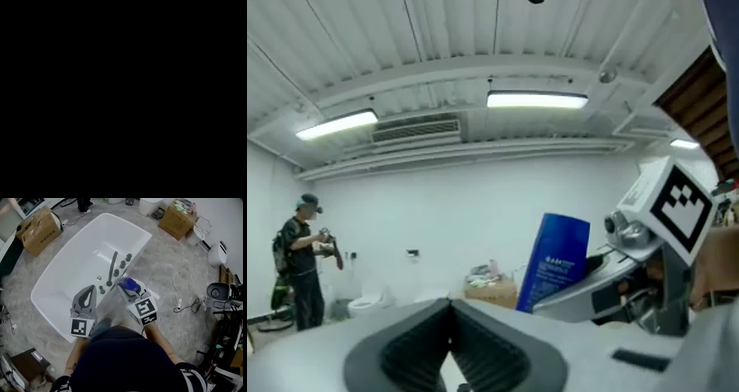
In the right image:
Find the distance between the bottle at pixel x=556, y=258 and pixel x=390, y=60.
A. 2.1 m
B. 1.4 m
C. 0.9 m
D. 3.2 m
A. 2.1 m
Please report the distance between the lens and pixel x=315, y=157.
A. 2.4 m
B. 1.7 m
A. 2.4 m
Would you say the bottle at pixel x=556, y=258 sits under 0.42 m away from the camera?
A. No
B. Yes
B. Yes
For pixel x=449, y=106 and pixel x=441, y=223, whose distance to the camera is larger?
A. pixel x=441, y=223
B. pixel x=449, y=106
A. pixel x=441, y=223
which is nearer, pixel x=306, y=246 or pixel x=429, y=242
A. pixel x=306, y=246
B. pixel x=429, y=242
A. pixel x=306, y=246
